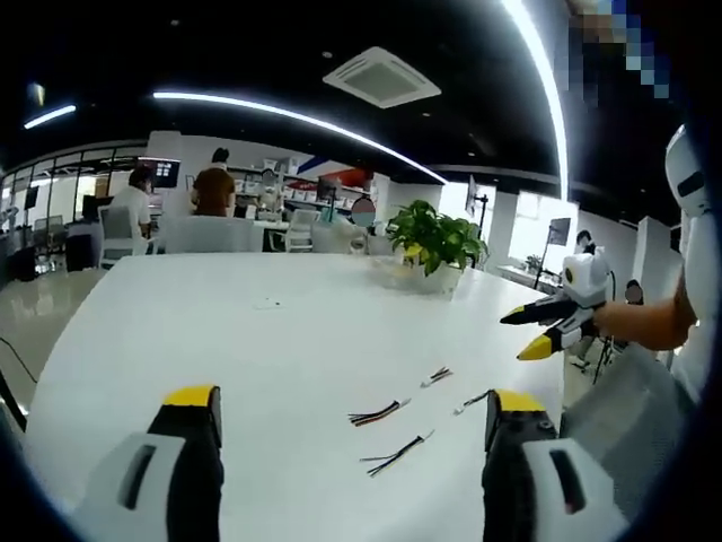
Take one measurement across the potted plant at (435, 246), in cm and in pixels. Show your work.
Actual size ≈ 31.6 cm
Endpoints: (399, 212), (462, 271)
Size in pixels = sqrt((462 - 399)^2 + (271 - 212)^2) = 86 px
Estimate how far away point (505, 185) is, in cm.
437.8
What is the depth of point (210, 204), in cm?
204.3
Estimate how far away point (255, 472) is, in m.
0.143
